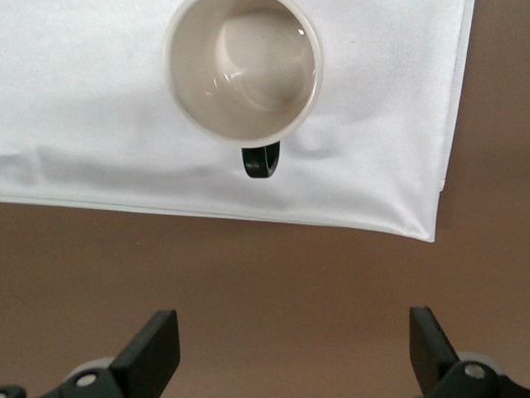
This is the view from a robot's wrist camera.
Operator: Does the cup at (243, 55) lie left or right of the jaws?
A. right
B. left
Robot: B. left
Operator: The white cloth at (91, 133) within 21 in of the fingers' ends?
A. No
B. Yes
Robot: B. Yes
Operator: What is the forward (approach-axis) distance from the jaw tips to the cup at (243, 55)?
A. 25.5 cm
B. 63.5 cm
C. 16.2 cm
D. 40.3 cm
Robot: C. 16.2 cm
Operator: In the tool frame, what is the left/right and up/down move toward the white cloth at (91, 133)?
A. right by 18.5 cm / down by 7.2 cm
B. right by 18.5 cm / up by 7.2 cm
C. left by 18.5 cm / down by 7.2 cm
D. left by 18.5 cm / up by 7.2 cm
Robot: D. left by 18.5 cm / up by 7.2 cm
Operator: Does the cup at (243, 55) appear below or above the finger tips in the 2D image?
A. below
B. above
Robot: B. above
